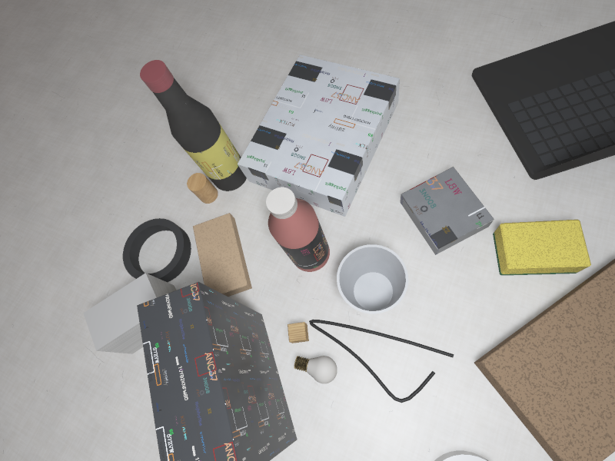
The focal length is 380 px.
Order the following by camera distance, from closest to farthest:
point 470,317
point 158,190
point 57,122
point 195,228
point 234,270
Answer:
point 470,317 < point 234,270 < point 195,228 < point 158,190 < point 57,122

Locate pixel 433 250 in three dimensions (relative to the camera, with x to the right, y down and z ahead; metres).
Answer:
(0.170, 0.026, 0.514)

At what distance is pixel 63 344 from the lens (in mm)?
571

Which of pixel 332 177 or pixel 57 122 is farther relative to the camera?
pixel 57 122

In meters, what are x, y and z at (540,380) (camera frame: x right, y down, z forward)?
(0.252, 0.163, 0.415)

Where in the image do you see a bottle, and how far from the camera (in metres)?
(195, 128), 0.475 metres

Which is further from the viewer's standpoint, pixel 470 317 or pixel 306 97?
pixel 306 97

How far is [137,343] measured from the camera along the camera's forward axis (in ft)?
1.73

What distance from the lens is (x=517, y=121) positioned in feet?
1.82

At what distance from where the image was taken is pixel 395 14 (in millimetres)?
682

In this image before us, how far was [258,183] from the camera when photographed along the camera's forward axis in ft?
1.96

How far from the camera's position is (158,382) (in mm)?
321

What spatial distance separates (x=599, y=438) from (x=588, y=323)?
0.11 meters

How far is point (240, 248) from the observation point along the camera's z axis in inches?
22.10

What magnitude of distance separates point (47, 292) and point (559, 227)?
0.74 metres

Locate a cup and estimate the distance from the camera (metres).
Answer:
(372, 279), 0.520 metres

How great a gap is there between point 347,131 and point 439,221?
0.589ft

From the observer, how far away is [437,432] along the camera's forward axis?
1.469 feet

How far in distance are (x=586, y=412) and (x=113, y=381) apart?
58.0 cm
